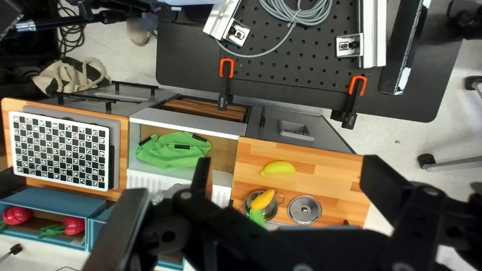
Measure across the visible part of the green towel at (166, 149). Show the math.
True size ≈ 24.6 cm
Endpoints: (136, 152), (210, 147)
Size in pixels = sqrt((210 - 136)^2 + (152 - 147)^2) = 74 px
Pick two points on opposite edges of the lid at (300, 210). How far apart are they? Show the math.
True size ≈ 9.5 cm
Endpoints: (287, 210), (321, 210)
Size in pixels = 321 - 287 = 34 px
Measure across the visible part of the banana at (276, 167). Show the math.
True size ≈ 8.0 cm
Endpoints: (264, 168), (293, 166)
Size in pixels = sqrt((293 - 264)^2 + (168 - 166)^2) = 29 px
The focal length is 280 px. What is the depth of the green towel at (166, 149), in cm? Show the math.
Distance from the camera = focal length * true size / size in pixels = 280 * 24.6 / 74 = 93.1 cm
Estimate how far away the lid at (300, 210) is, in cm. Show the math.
Distance from the camera = focal length * true size / size in pixels = 280 * 9.5 / 34 = 78.2 cm
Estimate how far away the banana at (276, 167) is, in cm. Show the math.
Distance from the camera = focal length * true size / size in pixels = 280 * 8.0 / 29 = 77.2 cm
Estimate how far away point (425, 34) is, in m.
0.53
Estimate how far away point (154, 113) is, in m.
0.89
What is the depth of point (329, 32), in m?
0.54
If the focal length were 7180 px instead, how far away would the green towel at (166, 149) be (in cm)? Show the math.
Distance from the camera = focal length * true size / size in pixels = 7180 * 24.6 / 74 = 2386.9 cm
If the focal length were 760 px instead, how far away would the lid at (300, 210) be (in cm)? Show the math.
Distance from the camera = focal length * true size / size in pixels = 760 * 9.5 / 34 = 212.4 cm
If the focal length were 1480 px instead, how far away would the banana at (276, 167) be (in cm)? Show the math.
Distance from the camera = focal length * true size / size in pixels = 1480 * 8.0 / 29 = 408.3 cm
